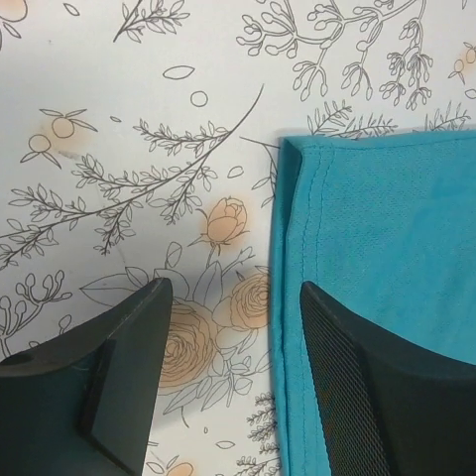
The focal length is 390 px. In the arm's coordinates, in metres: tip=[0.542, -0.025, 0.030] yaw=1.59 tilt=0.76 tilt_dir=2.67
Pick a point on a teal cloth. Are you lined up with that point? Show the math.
Teal cloth: at (429, 230)
Spot straight below the gripper: (219, 278)
Gap right in the image ≈ 0.115 m
Gap up in the image ≈ 0.012 m
Image right, in the arm's axes = (cos(yaw), sin(yaw)) = (cos(1.59), sin(1.59)) = (-0.019, 1.000)
Image up, in the arm's axes = (-sin(yaw), cos(yaw)) = (-1.000, -0.019)
Move = gap right × image right + gap up × image up = 0.115 × (-0.019, 1.000) + 0.012 × (-1.000, -0.019) = (-0.014, 0.115) m
Goal = tip + move = (0.542, -0.025) + (-0.014, 0.115) = (0.528, 0.090) m
Distance to move = √((-0.014)² + 0.115²) = 0.116 m
Lined up (within 0.02 m)? 0.116 ≥ 0.02, so no
